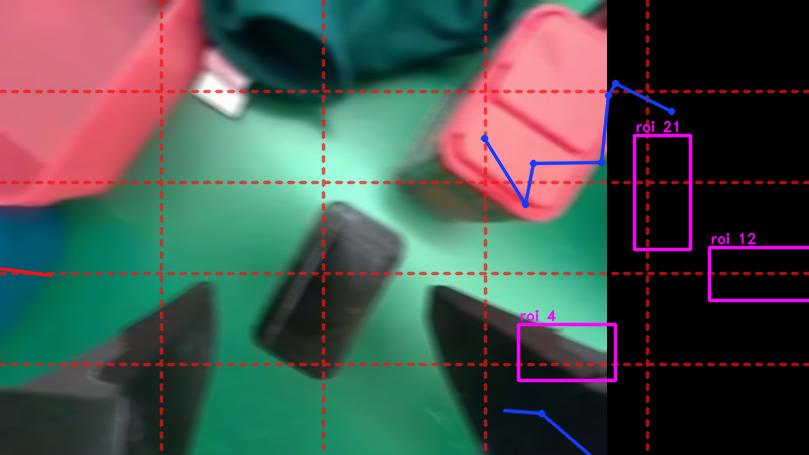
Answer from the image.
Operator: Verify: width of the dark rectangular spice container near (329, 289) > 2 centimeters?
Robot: Yes.
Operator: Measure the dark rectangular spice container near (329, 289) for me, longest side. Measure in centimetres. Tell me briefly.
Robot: Probably 5.8 centimeters.
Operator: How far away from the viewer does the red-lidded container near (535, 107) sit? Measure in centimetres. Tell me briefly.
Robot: Maybe 13.6 centimeters.
